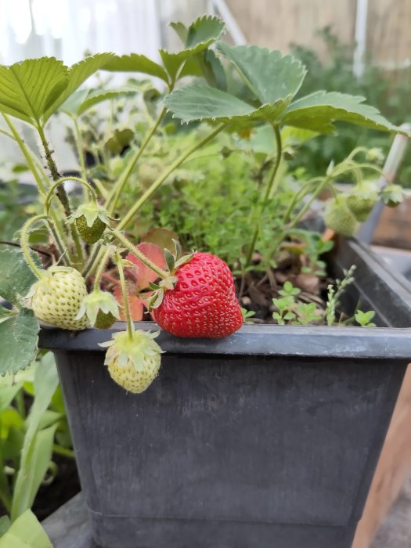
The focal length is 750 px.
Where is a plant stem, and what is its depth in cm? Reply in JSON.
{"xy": [61, 193], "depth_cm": 35.2}
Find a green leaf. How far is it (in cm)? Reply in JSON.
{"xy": [35, 438], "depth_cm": 38.0}
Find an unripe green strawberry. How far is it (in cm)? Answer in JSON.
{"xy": [59, 297], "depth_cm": 28.9}
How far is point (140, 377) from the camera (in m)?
0.288
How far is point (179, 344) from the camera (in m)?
0.302
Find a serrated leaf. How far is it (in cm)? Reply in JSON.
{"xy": [334, 111], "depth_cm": 33.8}
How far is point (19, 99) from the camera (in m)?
0.308
